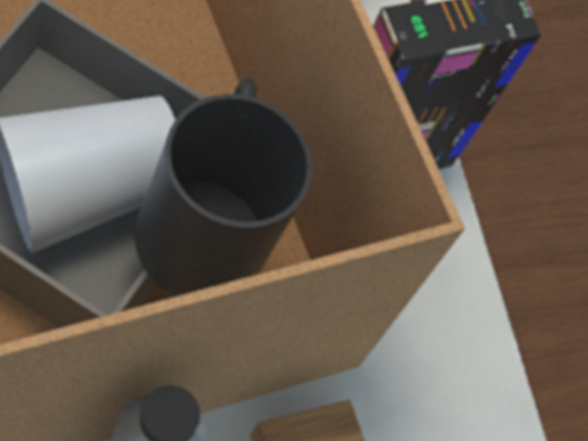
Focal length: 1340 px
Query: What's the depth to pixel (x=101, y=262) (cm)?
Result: 88.0 centimeters
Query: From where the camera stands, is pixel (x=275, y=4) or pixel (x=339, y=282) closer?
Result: pixel (x=339, y=282)
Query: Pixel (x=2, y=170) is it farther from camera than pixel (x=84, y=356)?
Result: yes
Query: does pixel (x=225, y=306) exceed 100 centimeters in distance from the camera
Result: no
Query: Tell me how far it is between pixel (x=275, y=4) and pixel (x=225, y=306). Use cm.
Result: 25.7 centimeters
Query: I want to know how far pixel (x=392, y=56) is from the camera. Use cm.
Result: 80.1 centimeters
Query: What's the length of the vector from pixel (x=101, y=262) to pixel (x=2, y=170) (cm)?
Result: 9.0 centimeters
